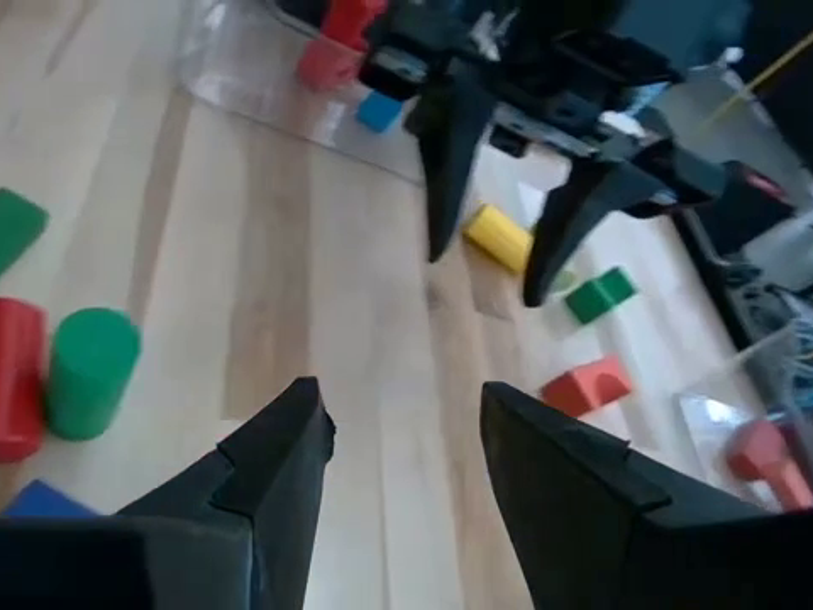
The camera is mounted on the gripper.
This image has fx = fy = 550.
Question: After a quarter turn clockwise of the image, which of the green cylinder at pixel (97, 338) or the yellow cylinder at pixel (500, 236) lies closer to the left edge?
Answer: the green cylinder

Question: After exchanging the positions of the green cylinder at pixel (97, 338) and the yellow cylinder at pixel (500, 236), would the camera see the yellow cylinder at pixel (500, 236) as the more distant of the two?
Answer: no

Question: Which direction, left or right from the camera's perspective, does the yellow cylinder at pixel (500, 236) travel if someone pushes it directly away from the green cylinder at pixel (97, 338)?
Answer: right

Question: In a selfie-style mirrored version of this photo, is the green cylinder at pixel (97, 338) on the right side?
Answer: yes

